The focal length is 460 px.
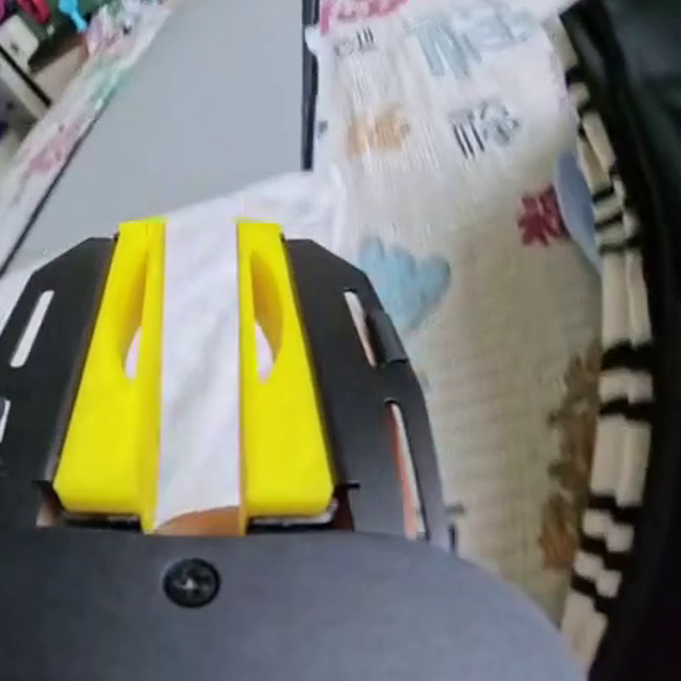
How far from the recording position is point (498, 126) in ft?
1.63

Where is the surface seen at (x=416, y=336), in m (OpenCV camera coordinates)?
(0.068, -0.002, 0.415)

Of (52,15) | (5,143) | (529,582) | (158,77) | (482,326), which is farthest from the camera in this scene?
(5,143)

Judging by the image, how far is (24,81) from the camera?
2.29 metres

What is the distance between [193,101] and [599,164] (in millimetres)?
769

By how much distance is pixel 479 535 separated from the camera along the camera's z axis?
321 millimetres

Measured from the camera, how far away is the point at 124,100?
0.97 metres

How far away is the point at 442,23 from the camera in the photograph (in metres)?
0.65

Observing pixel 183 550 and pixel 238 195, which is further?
pixel 238 195

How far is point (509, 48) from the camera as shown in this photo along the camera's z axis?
0.56 metres

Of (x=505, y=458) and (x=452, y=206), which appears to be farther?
(x=452, y=206)

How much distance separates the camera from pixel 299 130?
59.7 cm

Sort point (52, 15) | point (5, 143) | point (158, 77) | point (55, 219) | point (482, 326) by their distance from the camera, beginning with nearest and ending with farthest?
point (482, 326), point (55, 219), point (158, 77), point (52, 15), point (5, 143)

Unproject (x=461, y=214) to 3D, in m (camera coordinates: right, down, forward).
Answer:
(0.128, -0.122, 0.459)

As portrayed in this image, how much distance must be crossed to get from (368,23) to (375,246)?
55.1 centimetres

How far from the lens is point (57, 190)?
0.83m

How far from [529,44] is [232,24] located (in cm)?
81.4

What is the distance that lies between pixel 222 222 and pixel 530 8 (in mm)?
598

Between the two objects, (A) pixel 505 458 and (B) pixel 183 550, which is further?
(A) pixel 505 458

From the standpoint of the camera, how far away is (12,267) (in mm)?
722

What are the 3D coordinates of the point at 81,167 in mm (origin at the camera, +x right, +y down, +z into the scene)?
(-561, -372, 836)

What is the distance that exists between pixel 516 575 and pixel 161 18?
6.552ft

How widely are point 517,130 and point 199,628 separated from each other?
1.815 ft
